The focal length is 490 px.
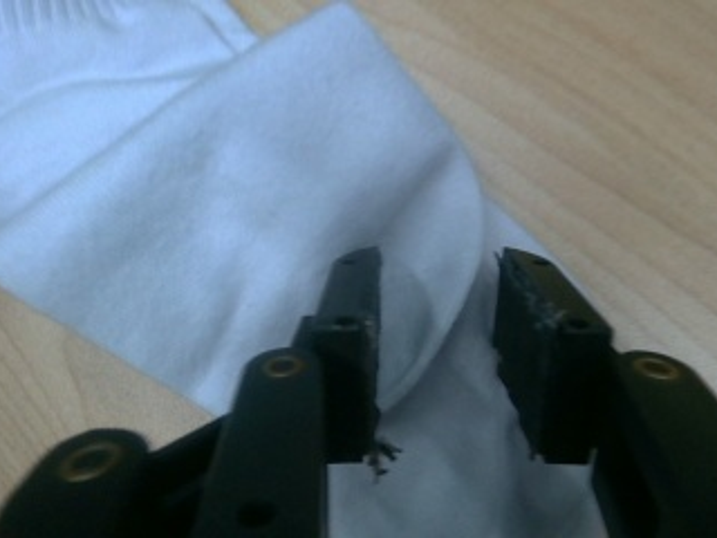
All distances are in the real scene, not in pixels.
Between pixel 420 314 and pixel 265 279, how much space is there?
0.108ft

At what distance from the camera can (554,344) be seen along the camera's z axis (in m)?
0.071

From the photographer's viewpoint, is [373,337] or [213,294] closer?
[373,337]

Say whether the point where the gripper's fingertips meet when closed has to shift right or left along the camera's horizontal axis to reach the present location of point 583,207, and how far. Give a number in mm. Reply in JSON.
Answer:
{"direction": "right", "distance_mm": 42}

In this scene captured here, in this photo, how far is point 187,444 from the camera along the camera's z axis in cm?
6.6

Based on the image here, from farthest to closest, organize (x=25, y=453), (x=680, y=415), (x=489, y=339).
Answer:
(x=25, y=453) → (x=489, y=339) → (x=680, y=415)

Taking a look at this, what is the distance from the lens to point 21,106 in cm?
12.4

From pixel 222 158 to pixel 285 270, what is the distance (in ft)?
0.100

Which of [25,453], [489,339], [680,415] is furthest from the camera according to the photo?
[25,453]

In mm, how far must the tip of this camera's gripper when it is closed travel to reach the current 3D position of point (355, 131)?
42

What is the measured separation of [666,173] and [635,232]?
0.019 m

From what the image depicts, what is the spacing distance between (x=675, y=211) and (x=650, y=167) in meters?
0.014

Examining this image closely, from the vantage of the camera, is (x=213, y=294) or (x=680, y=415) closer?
(x=680, y=415)

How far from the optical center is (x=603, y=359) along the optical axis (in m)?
0.070

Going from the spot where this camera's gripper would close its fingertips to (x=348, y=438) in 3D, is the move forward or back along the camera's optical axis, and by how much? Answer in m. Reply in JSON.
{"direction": "back", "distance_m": 0.035}

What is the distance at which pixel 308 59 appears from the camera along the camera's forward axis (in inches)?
4.61

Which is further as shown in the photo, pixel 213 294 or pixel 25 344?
pixel 25 344

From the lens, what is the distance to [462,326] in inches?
3.88

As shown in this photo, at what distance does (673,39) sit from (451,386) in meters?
0.120

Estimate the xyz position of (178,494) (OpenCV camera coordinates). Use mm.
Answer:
(-23, 29, 63)

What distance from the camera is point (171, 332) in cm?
10.1

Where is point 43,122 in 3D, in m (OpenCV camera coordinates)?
(-0.075, -0.035, 0.121)

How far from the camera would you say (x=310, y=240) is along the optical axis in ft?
0.343

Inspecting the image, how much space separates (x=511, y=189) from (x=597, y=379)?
6.6cm

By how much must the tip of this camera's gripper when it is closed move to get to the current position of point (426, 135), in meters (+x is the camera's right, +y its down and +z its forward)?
(0.000, -0.038, 0.002)

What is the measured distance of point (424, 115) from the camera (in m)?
0.119

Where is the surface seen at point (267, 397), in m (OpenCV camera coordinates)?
(-0.012, 0.017, 0.065)
